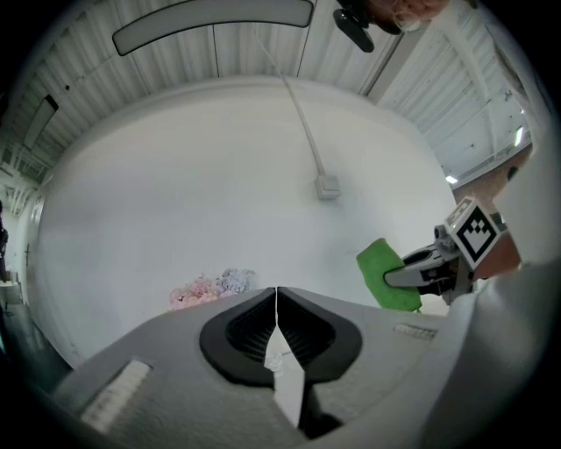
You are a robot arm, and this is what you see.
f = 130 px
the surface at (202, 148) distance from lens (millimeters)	512
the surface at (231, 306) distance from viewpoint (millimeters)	73
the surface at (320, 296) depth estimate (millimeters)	87
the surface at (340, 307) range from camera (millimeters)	70
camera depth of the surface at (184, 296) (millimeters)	204
